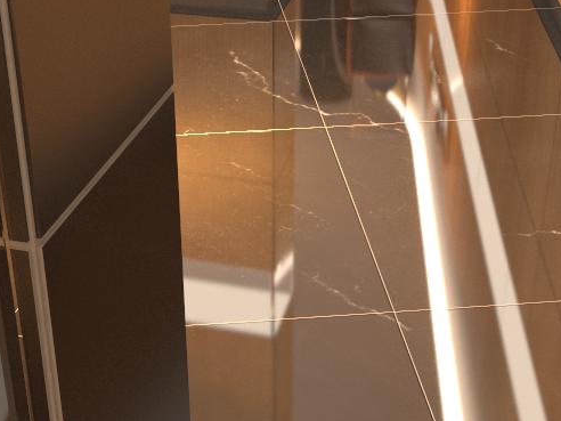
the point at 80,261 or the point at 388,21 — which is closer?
the point at 80,261

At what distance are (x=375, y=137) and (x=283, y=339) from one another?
1068mm

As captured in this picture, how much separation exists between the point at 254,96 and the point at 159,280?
2202mm

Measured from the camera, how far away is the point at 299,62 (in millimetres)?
3780

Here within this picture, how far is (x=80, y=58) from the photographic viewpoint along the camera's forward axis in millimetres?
1024

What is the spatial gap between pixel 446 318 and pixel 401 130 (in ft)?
3.26

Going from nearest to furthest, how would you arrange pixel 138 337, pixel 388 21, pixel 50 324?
1. pixel 50 324
2. pixel 138 337
3. pixel 388 21

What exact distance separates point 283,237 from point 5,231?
1.78 meters

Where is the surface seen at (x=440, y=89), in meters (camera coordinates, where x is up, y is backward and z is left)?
(0.43, -3.57, -0.56)

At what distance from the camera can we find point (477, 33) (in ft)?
13.2

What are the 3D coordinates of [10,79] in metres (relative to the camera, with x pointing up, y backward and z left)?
(0.12, -0.90, 0.25)

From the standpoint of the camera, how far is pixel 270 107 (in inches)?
135

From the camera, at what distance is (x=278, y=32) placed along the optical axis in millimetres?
4046

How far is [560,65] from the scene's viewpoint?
148 inches

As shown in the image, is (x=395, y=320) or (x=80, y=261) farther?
(x=395, y=320)

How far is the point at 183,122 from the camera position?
334 centimetres

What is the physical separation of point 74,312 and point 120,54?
11.4 inches

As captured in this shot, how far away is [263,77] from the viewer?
3.66 meters

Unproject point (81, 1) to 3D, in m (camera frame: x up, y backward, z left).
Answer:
(0.21, -1.01, 0.20)

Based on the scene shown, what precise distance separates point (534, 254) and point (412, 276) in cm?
34

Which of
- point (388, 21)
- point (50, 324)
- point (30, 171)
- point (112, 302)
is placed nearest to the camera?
point (30, 171)

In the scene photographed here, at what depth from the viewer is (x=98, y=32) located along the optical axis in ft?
3.47

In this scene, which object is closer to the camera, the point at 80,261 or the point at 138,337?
the point at 80,261
